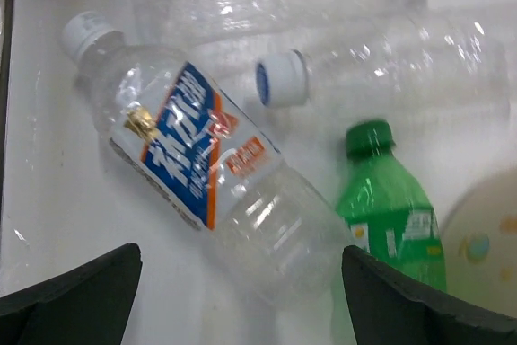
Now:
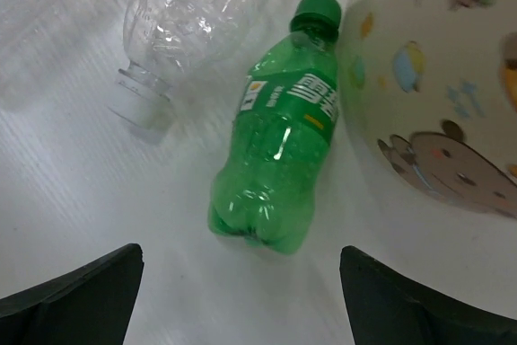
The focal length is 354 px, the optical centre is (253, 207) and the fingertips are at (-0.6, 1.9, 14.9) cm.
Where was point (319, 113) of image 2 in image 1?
[435, 244]
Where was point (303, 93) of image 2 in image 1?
[417, 234]
